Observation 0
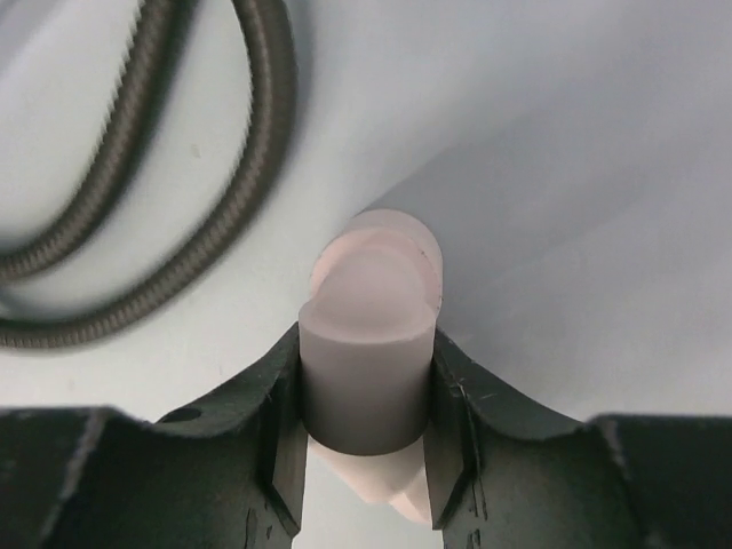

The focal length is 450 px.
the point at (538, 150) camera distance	131mm
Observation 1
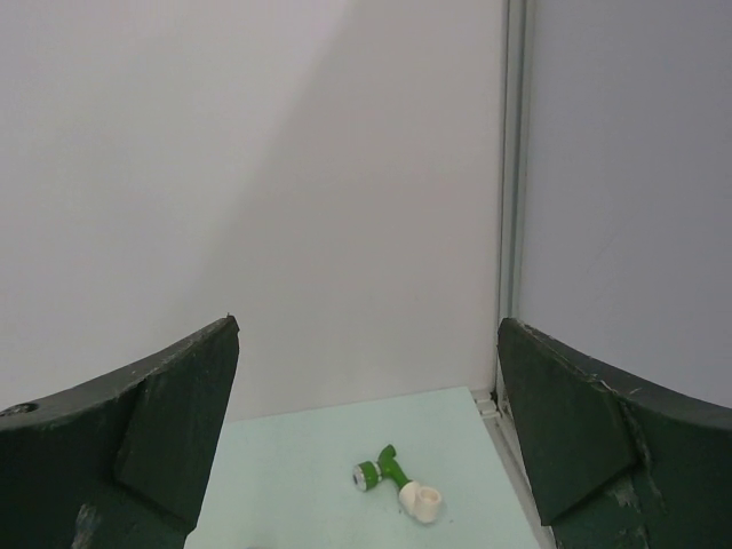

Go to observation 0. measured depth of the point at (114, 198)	155mm
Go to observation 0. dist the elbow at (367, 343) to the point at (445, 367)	21mm
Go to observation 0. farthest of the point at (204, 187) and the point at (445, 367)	the point at (204, 187)
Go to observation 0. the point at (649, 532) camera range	29mm
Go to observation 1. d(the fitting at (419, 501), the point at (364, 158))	492mm
